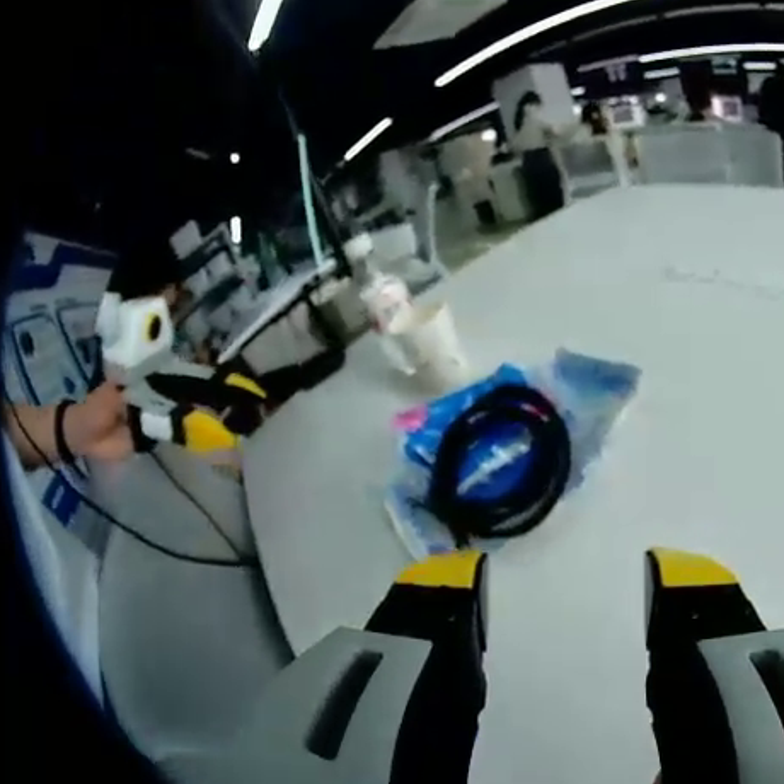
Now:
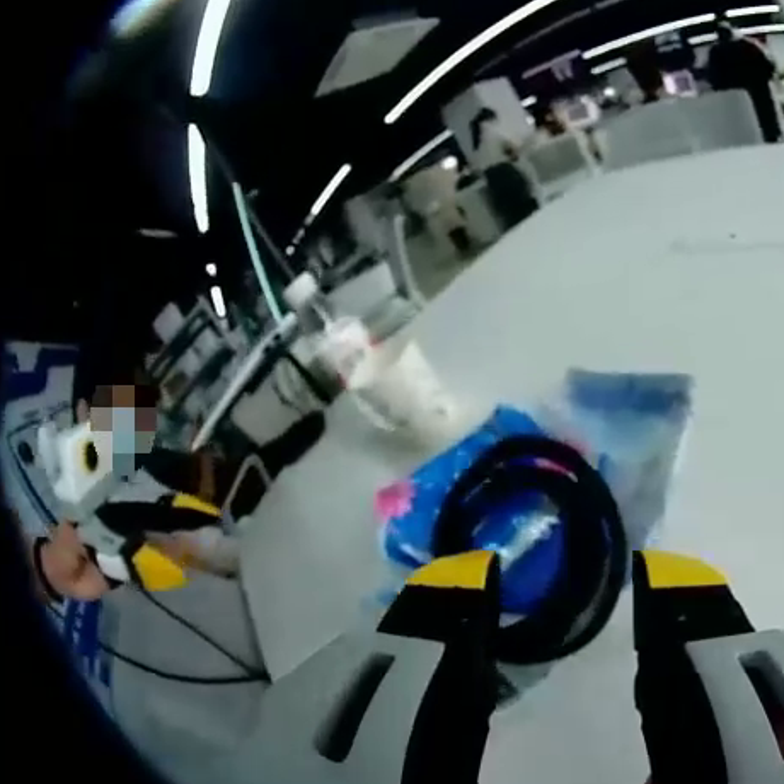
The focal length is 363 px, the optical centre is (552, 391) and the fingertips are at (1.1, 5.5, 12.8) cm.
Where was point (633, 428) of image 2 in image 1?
[593, 397]
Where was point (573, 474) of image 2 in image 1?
[545, 417]
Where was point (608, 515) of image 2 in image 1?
[563, 449]
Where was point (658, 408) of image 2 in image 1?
[614, 387]
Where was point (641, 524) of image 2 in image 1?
[584, 458]
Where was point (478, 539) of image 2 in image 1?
[470, 453]
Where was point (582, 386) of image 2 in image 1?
[563, 362]
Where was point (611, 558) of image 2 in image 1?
[558, 476]
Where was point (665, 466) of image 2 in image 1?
[608, 424]
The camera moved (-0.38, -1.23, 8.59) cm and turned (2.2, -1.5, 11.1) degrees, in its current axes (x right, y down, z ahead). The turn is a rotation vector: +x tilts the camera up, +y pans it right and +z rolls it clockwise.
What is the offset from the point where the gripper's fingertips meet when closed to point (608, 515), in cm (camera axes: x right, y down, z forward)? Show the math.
Match in image 1: (563, 449)
Lens distortion: too large to triangulate
Depth by eye ≈ 14.5 cm
Right of the camera ≈ 2.3 cm
Down from the camera ≈ 5.3 cm
Offset = (right, down, depth) - fingertips = (2.3, 5.3, 14.5) - (1.1, 5.5, 12.8) = (1.2, -0.2, 1.7) cm
Between the fingers? no
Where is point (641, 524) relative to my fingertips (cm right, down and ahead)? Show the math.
Match in image 1: (584, 458)
Lens distortion: too large to triangulate
Depth by eye ≈ 15.2 cm
Right of the camera ≈ 4.0 cm
Down from the camera ≈ 6.0 cm
Offset = (right, down, depth) - fingertips = (4.0, 6.0, 15.2) - (1.1, 5.5, 12.8) = (2.9, 0.5, 2.4) cm
Between the fingers? no
